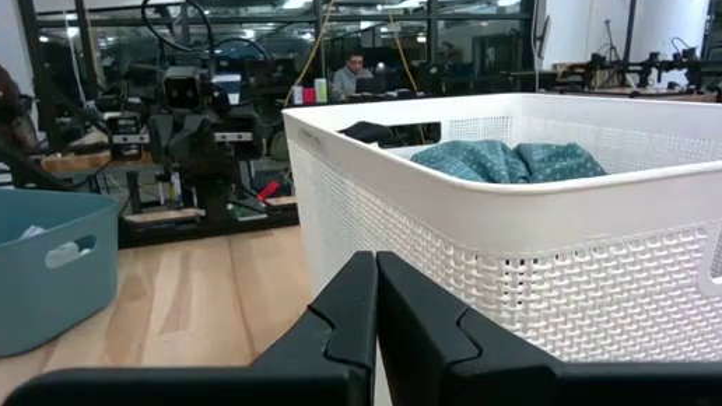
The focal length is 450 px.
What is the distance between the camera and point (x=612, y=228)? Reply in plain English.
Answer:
Measured from the camera, point (x=612, y=228) is 166 mm away.
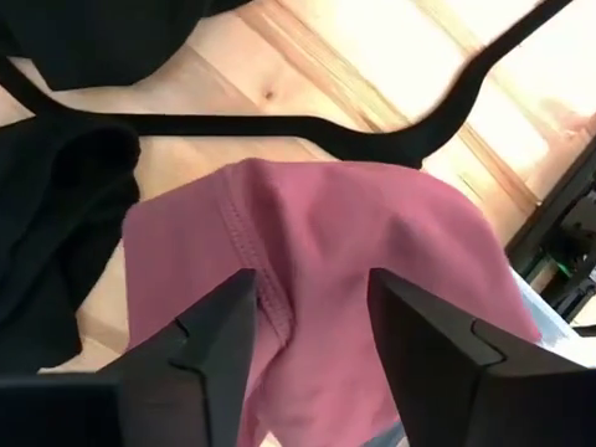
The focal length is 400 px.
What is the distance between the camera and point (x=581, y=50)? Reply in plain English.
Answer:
Measured from the camera, point (x=581, y=50) is 291 mm away.
